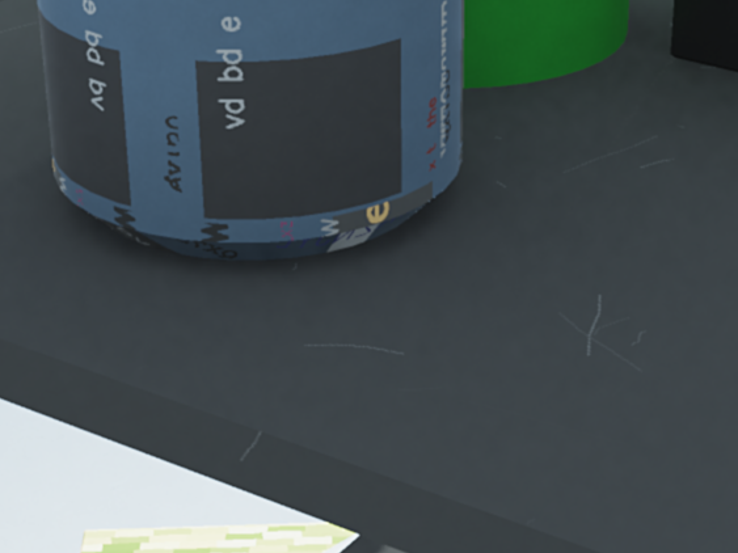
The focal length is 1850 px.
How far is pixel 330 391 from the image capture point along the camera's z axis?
0.848 feet

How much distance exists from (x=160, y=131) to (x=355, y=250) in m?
0.038

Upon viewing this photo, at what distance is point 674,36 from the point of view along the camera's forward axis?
373 mm

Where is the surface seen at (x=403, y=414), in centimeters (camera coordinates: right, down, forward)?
(0.5, 1.9, 25.3)

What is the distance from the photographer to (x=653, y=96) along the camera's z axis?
357 millimetres

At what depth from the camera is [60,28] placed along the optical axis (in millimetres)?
287

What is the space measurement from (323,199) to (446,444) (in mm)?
56

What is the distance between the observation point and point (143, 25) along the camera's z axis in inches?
10.81

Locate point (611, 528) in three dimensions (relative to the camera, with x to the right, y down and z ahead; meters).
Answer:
(0.030, 0.031, 0.228)

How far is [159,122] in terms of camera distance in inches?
11.06

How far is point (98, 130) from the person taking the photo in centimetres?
28.8

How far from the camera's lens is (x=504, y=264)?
0.293m

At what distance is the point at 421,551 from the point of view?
0.241 meters

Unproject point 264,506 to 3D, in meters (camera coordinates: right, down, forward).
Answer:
(-0.148, 0.326, 2.619)
